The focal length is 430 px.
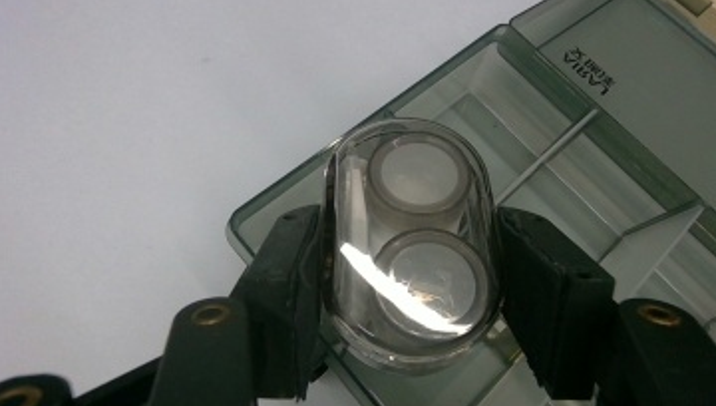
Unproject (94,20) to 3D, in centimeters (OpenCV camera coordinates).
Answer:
(-11.6, -8.0, 19.5)

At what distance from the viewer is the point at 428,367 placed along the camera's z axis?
7.7 cm

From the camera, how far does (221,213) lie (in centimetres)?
16.8

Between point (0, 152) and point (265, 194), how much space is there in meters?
0.116

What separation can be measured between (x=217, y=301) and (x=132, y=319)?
10.0cm

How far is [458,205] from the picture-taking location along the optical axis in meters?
0.084

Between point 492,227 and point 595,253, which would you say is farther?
point 595,253

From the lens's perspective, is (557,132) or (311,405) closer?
(311,405)

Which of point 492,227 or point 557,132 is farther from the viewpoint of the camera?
point 557,132

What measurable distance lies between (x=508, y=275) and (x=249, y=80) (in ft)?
0.485

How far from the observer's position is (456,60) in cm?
15.9

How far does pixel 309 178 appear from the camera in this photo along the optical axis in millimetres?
124

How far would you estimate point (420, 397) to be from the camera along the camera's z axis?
150 millimetres

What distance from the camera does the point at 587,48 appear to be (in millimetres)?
203

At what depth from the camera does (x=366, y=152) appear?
9.1 centimetres

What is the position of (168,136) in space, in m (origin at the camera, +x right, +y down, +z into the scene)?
(-0.077, -0.027, 0.178)

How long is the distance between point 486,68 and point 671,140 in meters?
0.099

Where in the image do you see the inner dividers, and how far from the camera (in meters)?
(649,245), 0.150 meters

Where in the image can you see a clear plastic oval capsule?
(410,243)
